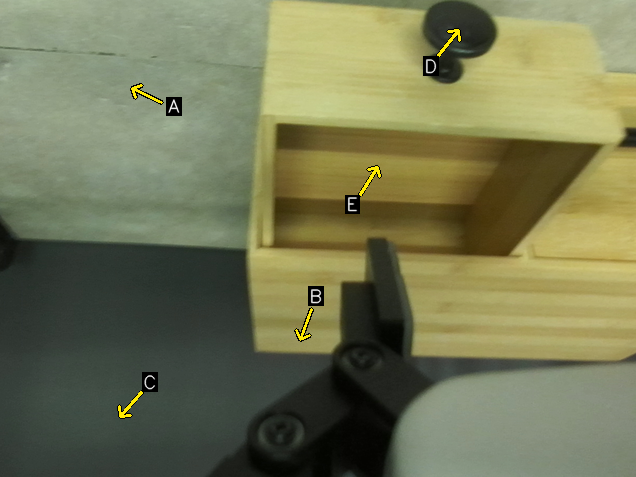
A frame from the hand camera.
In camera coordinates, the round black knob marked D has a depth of 222 millimeters.
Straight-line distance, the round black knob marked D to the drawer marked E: 149 millimeters.
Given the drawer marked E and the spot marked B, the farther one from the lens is the spot marked B.
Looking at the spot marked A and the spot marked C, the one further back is the spot marked C.
